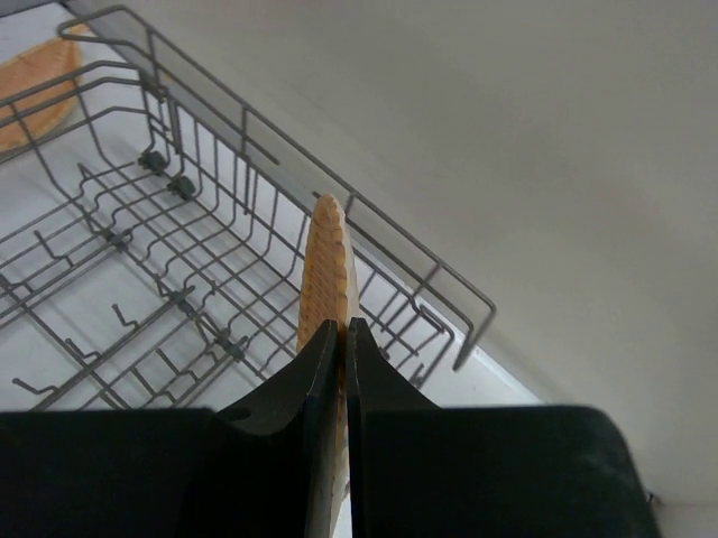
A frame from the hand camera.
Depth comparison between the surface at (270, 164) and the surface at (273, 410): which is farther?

The surface at (270, 164), it's more distant.

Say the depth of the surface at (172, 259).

Roughly 20.8 in.

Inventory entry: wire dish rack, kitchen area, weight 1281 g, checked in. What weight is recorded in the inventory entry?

1281 g

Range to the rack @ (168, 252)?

Close to 21.2 in.

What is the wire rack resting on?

The wire rack is on a white surface.

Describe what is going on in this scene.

A dark gripper is holding a thin, pale orange or cream plate-like object edge-on in front of a grey wire dish rack. The rack sits on a white surface beside a plain pale wall, and another round, peach-coloured object is partly visible at the top left.

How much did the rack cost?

The photo doesn't show what the rack cost, so I can't tell.

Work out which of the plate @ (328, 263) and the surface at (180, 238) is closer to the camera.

The plate @ (328, 263) is nearer the lens.

